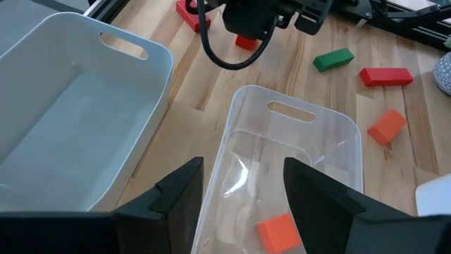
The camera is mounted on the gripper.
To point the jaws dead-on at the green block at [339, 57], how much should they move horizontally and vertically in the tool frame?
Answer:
Right 18 cm, up 4 cm
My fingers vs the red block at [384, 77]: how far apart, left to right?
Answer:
Right 26 cm
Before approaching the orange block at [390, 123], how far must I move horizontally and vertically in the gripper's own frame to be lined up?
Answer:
Right 23 cm, down 5 cm
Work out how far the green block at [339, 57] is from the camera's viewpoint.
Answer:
39 cm
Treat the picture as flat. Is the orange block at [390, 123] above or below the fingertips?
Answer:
Above
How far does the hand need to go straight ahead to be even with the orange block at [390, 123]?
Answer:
23 cm
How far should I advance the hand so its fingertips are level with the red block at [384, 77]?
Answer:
30 cm
